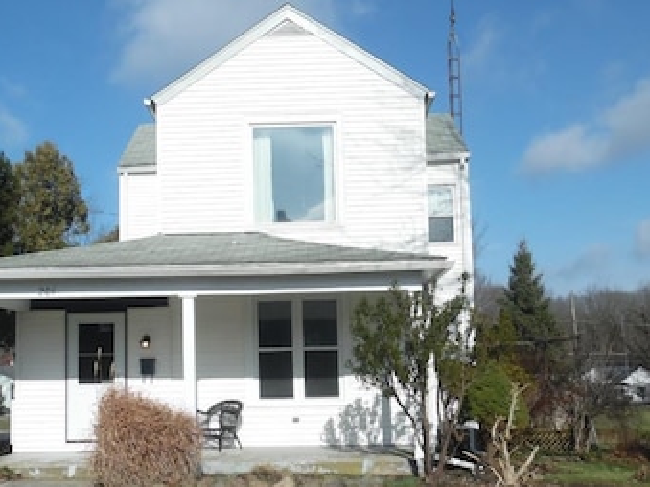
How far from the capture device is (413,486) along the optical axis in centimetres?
1078

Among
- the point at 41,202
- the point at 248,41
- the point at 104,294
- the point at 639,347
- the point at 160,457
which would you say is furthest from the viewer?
the point at 639,347

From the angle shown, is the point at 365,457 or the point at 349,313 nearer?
the point at 365,457

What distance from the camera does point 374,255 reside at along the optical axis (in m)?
12.5

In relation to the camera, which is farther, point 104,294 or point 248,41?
point 248,41

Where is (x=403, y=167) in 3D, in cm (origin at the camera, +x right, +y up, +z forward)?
(143, 137, 1497)

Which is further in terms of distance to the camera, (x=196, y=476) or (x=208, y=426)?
(x=208, y=426)

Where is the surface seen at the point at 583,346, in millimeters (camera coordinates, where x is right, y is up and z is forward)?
(5542, -2219, 17396)

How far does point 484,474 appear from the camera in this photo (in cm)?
1152

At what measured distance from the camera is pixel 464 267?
15338 mm

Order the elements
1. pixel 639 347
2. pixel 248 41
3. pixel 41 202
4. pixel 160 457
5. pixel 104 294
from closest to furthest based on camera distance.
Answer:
pixel 160 457 → pixel 104 294 → pixel 248 41 → pixel 41 202 → pixel 639 347

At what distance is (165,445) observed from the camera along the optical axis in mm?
10191

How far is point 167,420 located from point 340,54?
26.3 feet

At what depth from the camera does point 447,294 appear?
1502 cm

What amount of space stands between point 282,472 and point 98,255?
4.79m

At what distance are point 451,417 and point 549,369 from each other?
201 inches

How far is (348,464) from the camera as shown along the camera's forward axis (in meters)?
11.4

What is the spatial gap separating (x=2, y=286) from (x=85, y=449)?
3.10m

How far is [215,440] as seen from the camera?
524 inches

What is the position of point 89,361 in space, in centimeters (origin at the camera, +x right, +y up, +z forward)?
(-414, -207, 1381)

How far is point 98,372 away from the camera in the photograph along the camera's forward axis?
45.1ft

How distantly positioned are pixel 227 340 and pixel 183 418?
139 inches

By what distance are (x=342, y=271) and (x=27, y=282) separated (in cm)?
484
